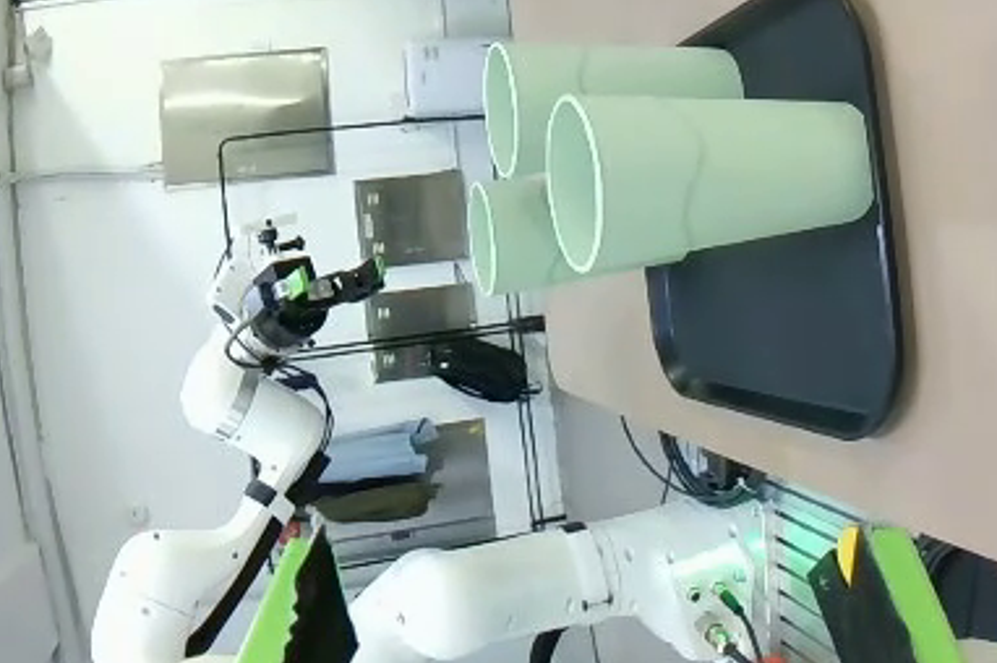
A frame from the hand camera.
Would the gripper, opening to 40 mm, be wide enough for the cup?
No.
Which is it in the photo: is the black tray at (776, 330) up or down from the cup?
Down.
Assuming the camera doesn't move, which way should the cup be pushed sideways so it sits in the horizontal centre of the image?
Left.
